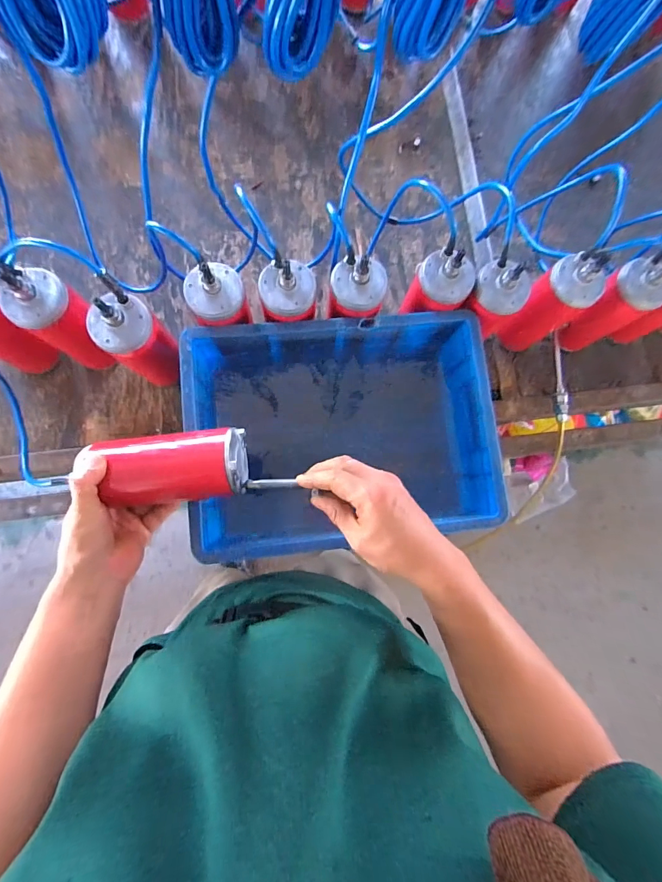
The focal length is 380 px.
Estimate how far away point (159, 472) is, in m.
0.393
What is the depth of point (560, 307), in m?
0.551
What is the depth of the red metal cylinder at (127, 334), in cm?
53.4
